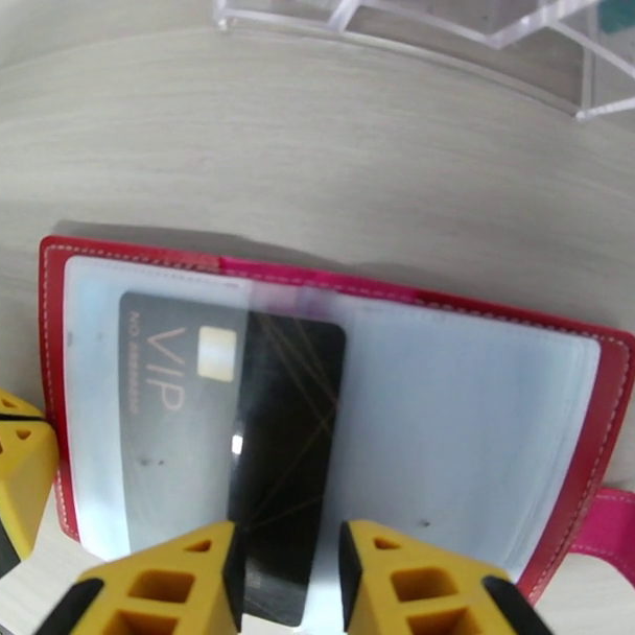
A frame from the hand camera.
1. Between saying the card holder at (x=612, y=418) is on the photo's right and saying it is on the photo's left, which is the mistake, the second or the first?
the second
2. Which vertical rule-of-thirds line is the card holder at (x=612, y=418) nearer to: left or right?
right
